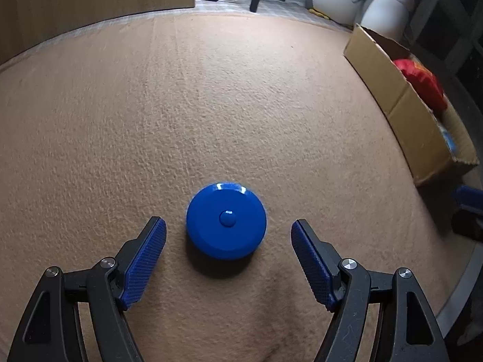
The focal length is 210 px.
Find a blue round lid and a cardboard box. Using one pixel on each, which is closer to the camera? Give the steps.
Blue round lid: at (226, 216), depth ~ 12.0 cm
Cardboard box: at (371, 53), depth ~ 22.1 cm
Depths: 12.0 < 22.1
Closer to the camera: blue round lid
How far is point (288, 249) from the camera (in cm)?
13.2
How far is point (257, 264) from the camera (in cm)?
12.5
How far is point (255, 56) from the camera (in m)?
0.241
